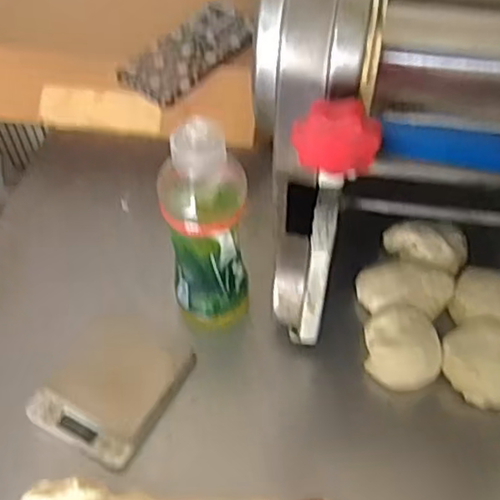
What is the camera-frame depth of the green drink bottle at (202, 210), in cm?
55.0
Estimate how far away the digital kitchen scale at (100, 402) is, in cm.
58.5
